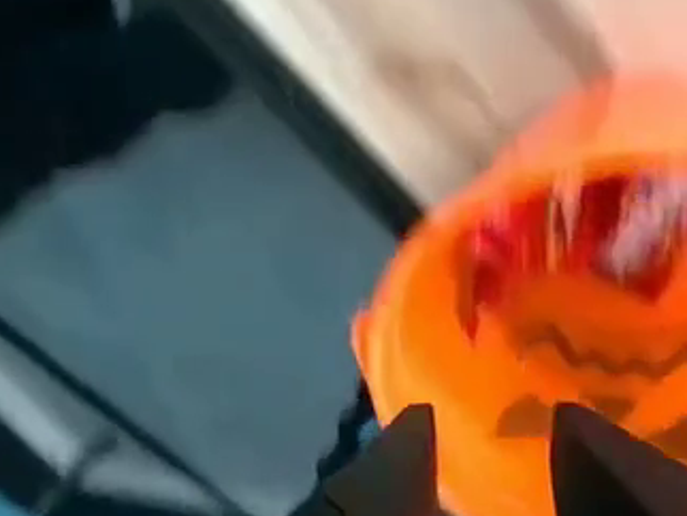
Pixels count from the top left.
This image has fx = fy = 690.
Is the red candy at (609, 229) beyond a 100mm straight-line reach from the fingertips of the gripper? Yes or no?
yes
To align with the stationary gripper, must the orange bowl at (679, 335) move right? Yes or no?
no
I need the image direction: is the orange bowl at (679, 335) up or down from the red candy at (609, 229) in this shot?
down
